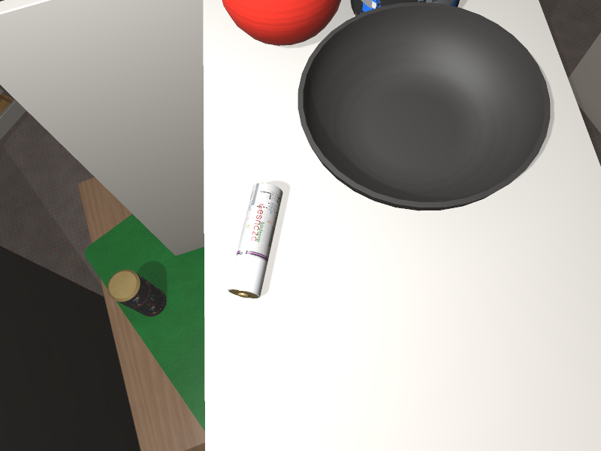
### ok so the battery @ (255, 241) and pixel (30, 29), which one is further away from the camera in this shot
pixel (30, 29)

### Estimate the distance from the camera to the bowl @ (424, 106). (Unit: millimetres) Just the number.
298

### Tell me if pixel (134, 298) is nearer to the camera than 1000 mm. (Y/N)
Y.

